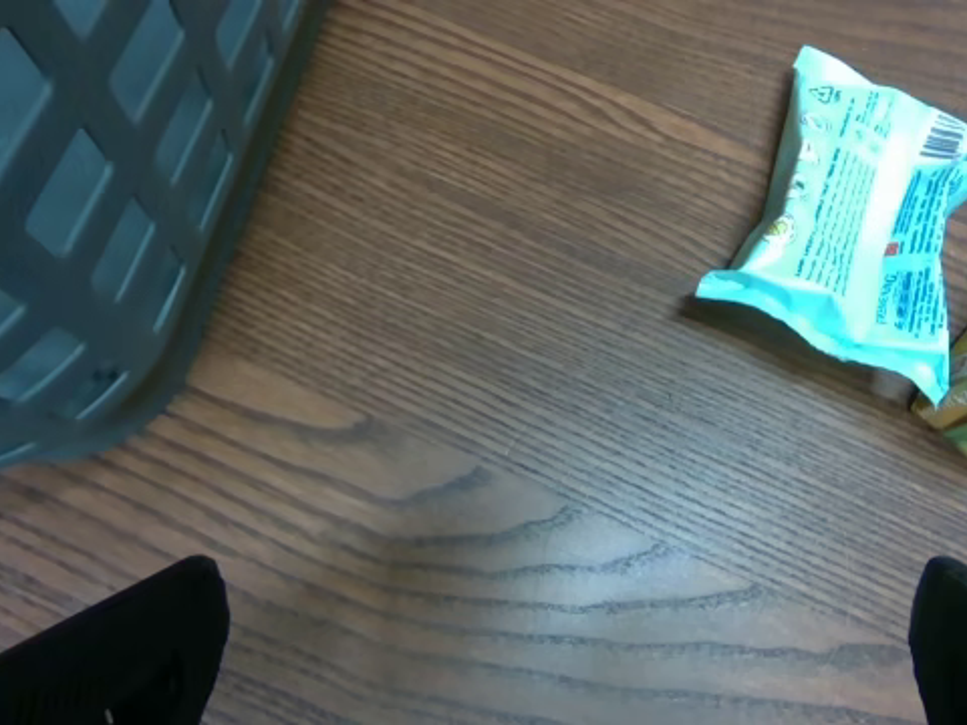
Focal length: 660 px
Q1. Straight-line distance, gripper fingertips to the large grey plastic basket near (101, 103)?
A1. Roughly 0.122 metres.

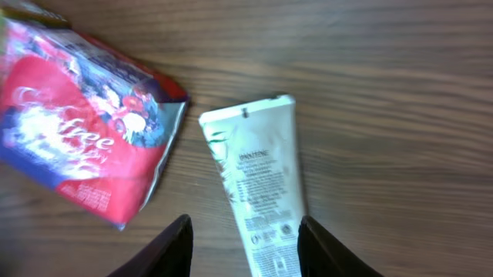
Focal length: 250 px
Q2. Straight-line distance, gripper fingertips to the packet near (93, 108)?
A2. Roughly 0.139 metres.

